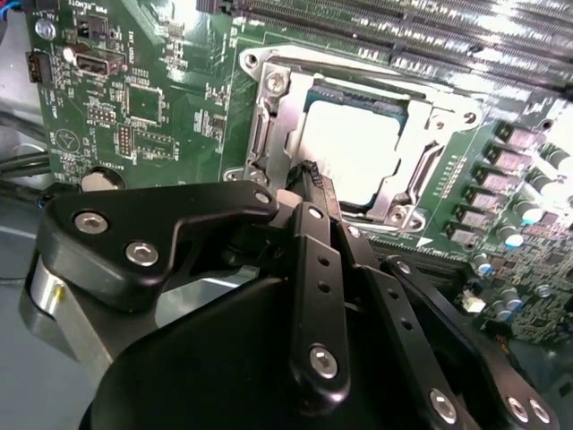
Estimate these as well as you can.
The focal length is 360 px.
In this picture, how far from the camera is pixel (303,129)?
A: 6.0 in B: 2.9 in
A
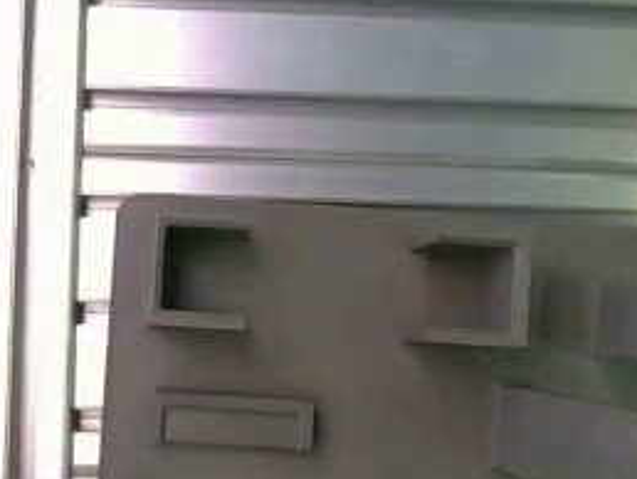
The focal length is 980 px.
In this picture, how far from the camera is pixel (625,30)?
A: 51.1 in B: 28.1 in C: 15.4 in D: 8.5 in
C
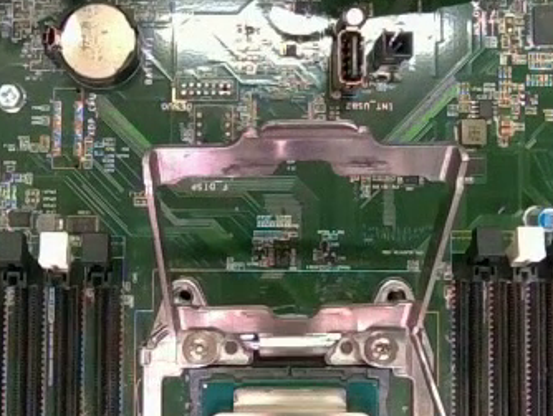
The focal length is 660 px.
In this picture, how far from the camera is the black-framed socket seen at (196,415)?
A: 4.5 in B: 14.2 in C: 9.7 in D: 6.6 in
D
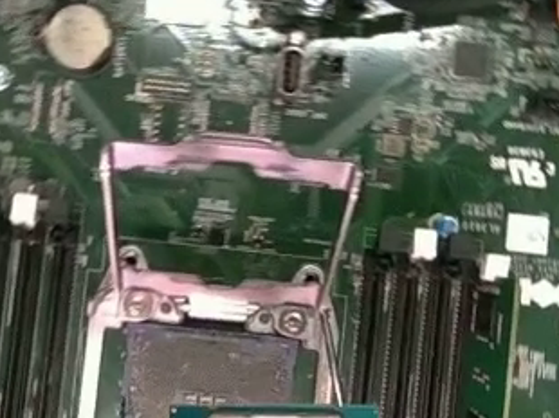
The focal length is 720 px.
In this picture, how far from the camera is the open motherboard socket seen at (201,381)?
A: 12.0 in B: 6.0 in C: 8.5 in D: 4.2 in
C
